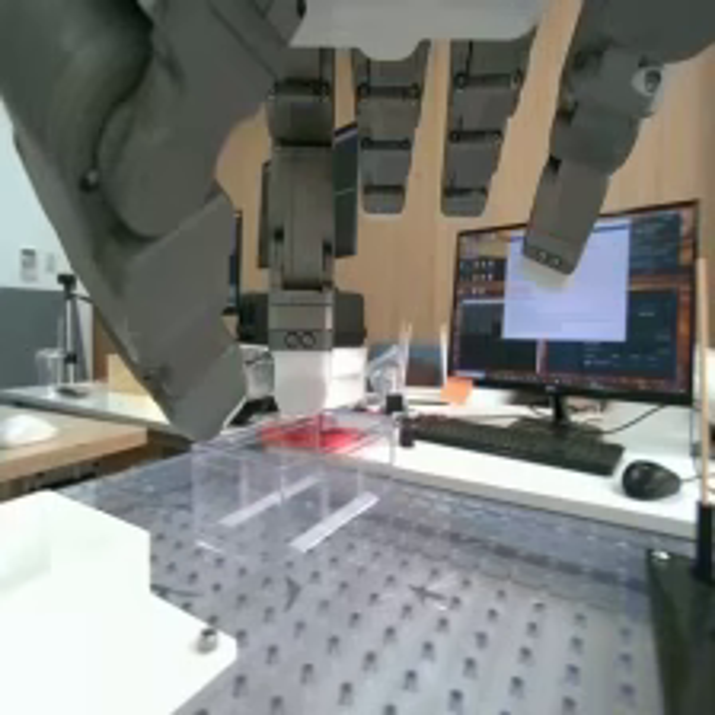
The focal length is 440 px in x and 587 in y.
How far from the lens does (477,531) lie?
15.25 inches

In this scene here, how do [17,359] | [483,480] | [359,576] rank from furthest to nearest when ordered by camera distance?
[17,359] > [483,480] > [359,576]

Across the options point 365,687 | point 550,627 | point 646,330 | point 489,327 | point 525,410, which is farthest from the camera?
point 525,410

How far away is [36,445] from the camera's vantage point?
775 mm

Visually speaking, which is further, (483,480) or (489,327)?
(489,327)

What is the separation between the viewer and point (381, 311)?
3.16 m

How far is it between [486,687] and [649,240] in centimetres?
93.5

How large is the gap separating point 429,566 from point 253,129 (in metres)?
3.77

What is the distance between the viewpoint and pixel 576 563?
33.7 centimetres

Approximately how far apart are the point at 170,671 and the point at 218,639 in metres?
0.03

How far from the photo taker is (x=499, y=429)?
3.308ft

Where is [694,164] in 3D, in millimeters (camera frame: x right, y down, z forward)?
(1725, -750, 2253)

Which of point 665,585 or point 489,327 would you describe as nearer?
point 665,585

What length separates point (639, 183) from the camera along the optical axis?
7.782 feet

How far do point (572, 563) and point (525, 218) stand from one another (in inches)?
101.97

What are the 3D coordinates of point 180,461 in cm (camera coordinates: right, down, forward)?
(-23.9, 10.4, 57.3)

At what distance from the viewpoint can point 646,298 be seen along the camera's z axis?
0.91m

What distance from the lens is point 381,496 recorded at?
0.46m

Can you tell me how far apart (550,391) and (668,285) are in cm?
28.3

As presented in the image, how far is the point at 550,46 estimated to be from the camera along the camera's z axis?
2.60 meters

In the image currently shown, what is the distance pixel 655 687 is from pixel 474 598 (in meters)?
0.10

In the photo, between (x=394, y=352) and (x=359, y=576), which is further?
(x=394, y=352)

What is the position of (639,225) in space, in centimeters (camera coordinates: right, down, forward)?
(59.6, -21.2, 93.0)
